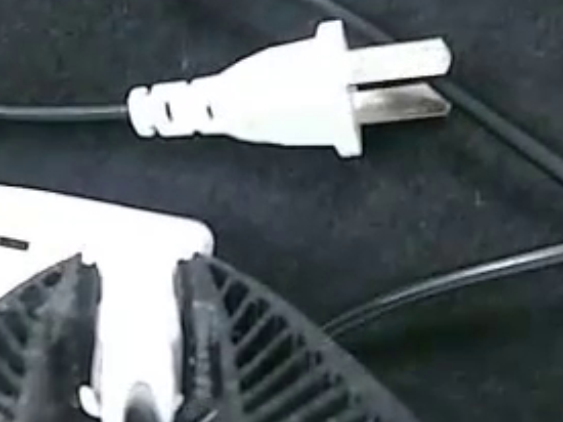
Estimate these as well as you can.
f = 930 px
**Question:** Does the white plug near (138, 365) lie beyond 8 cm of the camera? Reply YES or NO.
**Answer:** YES

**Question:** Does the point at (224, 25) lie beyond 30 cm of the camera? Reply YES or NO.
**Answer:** NO

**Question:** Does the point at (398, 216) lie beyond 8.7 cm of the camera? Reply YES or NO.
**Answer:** YES

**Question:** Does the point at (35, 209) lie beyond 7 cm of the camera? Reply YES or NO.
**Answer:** YES

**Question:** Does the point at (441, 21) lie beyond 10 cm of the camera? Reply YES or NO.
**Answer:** YES

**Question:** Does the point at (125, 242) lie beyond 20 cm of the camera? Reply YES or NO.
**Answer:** NO

